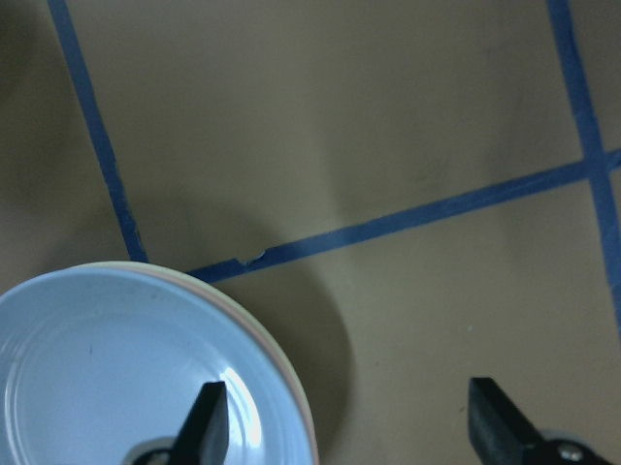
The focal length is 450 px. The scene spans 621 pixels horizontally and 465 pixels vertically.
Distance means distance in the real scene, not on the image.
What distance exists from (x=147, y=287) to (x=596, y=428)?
250mm

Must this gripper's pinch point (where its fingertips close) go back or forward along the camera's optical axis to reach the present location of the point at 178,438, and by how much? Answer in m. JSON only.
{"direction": "back", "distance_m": 0.045}

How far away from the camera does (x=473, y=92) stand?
8.88 inches

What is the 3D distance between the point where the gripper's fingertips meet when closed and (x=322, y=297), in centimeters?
9.0

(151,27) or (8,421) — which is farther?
(8,421)

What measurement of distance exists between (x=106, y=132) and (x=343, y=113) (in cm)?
13.1

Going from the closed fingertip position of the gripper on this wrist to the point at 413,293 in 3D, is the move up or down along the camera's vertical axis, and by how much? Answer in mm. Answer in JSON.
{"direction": "up", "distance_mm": 26}

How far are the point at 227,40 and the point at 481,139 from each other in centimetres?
14.1

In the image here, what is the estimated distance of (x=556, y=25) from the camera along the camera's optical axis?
0.218 m

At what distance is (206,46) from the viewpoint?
0.236 m

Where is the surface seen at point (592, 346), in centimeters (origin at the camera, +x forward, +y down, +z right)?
(23.5, 6.2, 14.5)

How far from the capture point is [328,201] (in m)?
0.240

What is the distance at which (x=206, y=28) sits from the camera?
0.235 meters

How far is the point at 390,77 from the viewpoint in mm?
229

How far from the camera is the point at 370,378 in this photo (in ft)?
0.818

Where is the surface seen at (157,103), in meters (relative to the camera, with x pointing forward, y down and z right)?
(0.242, -0.068, -0.086)

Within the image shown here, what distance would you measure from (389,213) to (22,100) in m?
0.213

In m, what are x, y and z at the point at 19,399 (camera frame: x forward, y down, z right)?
(0.262, 0.100, -0.174)

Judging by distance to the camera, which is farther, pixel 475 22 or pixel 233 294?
pixel 233 294

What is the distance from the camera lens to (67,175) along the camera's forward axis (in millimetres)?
252

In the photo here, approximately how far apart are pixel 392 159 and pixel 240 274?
0.340ft

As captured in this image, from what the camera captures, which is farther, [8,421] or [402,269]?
[8,421]

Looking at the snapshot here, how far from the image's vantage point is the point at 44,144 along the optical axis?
0.252 metres

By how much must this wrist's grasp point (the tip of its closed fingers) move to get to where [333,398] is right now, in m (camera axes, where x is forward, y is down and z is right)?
(0.093, 0.035, -0.001)

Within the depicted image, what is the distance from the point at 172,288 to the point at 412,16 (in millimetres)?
179
